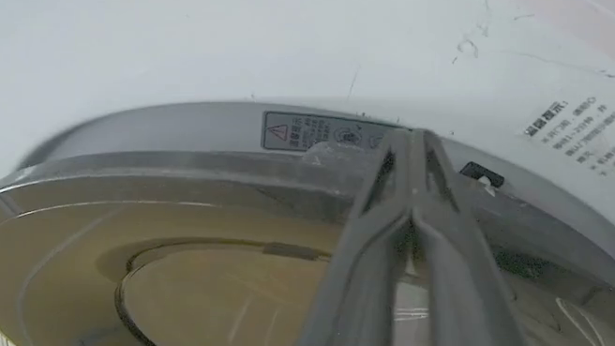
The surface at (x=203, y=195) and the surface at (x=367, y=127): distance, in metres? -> 0.069 m
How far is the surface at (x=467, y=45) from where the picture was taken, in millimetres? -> 154 mm
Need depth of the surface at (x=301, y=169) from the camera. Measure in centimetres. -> 17.1 cm
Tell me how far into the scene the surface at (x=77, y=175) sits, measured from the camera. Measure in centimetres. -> 20.6 cm
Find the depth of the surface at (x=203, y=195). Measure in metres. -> 0.183 m
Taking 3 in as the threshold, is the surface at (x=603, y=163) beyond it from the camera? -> Yes
